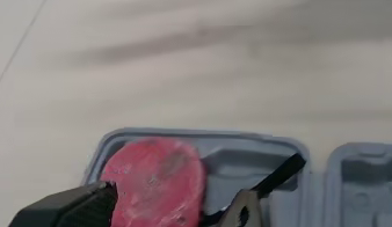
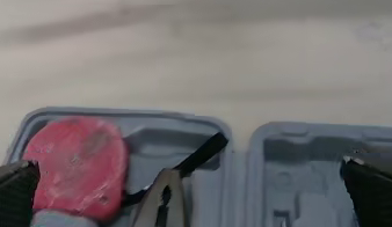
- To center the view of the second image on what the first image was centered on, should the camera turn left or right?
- Left.
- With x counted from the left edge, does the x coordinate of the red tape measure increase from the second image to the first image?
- Yes.
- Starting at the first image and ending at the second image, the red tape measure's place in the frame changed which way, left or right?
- Left.
